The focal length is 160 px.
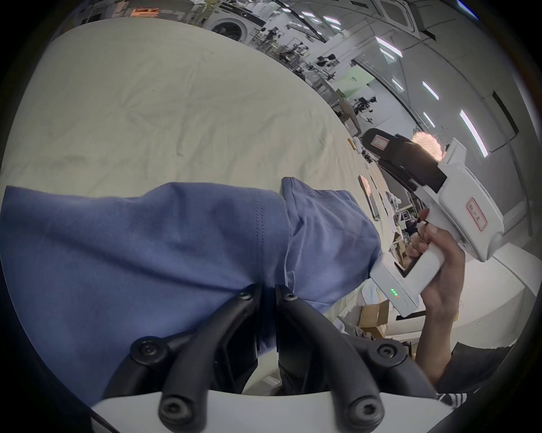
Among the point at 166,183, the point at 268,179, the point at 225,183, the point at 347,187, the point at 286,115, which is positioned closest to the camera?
the point at 166,183

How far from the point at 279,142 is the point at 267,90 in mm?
194

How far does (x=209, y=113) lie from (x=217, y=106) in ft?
0.078

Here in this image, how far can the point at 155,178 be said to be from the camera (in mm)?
100

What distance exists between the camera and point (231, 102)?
192mm

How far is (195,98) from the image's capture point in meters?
0.149

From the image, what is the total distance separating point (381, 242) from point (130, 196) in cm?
57.1

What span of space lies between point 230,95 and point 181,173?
172 mm

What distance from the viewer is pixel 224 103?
7.16 inches

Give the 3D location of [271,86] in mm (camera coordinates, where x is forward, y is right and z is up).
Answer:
(327, 1, 339)

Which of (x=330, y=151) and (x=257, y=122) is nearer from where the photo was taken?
(x=257, y=122)

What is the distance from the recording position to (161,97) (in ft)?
0.381

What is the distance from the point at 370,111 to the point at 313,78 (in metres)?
2.099

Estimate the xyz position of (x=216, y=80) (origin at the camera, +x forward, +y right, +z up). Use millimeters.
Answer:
(189, -91, 223)

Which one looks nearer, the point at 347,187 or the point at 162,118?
the point at 162,118

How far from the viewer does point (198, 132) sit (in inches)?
5.43

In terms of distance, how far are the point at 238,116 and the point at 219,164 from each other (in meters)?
0.099

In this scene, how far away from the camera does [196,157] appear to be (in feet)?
0.426

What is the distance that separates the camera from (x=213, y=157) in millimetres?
142

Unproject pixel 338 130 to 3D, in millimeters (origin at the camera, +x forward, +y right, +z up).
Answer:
(634, 313, 403)

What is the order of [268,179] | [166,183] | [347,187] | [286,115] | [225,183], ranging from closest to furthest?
[166,183] < [225,183] < [268,179] < [286,115] < [347,187]

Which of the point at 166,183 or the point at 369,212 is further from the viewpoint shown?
the point at 369,212

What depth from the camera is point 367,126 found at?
3710mm
